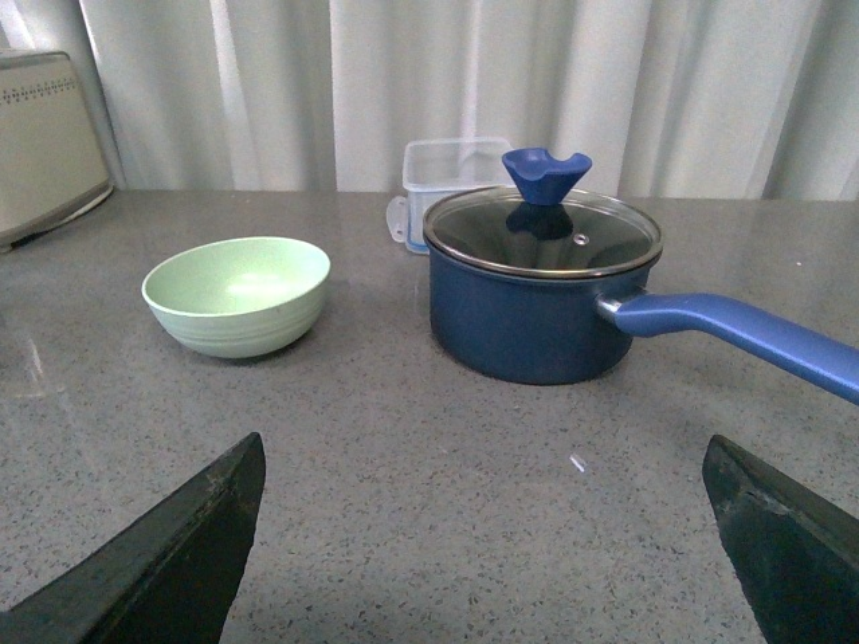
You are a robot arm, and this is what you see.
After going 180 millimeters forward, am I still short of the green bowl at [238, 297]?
Yes

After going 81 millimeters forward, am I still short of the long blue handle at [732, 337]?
Yes

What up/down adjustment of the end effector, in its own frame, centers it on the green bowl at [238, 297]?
Shift 132 millimeters down.

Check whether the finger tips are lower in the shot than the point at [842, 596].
No.

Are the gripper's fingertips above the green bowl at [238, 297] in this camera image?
No.

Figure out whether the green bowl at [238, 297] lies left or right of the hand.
For the green bowl at [238, 297], it's left.

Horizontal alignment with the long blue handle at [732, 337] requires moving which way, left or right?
Right, no doubt.

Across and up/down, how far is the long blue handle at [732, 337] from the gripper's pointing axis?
Go 139 millimeters right and 64 millimeters down.

